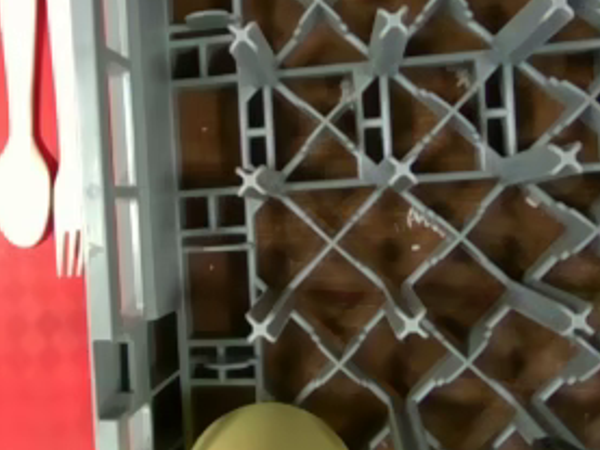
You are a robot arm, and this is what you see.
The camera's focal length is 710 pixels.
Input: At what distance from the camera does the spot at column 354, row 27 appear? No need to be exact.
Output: ~13 inches
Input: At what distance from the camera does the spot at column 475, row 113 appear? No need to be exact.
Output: ~13 inches
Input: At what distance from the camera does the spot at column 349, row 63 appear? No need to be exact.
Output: ~13 inches
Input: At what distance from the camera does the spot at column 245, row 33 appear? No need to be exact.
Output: ~10 inches
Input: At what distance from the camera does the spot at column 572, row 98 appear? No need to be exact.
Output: ~12 inches
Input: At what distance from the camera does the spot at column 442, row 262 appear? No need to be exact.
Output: ~13 inches
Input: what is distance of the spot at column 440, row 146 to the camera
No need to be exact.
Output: ~13 inches
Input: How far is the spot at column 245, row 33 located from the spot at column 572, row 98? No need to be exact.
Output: ~6 inches
